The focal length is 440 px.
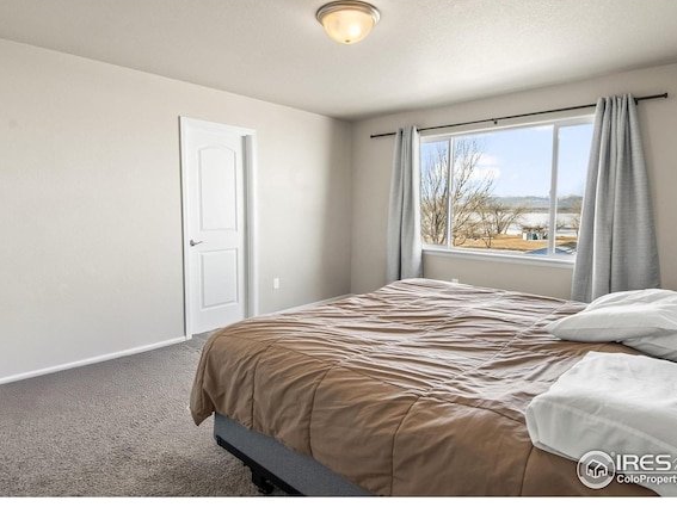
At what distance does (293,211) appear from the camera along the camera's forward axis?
16.4ft

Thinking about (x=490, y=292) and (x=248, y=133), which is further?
(x=248, y=133)

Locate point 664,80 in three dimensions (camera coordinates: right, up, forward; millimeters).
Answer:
(2545, 1351, 3408)

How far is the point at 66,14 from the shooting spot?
2.56m

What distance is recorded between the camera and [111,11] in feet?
8.24

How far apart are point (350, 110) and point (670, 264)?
132 inches

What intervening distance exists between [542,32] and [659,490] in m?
2.71

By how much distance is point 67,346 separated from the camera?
334 cm

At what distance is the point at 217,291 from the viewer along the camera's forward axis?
445cm

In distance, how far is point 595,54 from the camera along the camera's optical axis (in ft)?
10.3

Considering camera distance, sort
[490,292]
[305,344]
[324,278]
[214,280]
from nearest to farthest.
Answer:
1. [305,344]
2. [490,292]
3. [214,280]
4. [324,278]

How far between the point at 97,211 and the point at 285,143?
6.94 ft

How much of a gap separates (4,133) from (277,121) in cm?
245

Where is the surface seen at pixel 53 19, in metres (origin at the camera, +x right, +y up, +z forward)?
(-1.70, 1.39, 2.63)

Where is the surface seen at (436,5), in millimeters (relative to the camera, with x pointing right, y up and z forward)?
(541, 1371, 2422)

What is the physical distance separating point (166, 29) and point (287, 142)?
2175 mm

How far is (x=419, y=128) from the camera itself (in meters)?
4.91

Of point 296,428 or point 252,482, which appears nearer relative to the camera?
point 296,428

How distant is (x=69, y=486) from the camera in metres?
1.91

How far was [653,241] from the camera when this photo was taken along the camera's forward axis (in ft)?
11.3

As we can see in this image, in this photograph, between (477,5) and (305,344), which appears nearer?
(305,344)

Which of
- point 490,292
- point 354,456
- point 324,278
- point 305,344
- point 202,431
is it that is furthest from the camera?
point 324,278

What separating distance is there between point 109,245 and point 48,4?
1714 millimetres
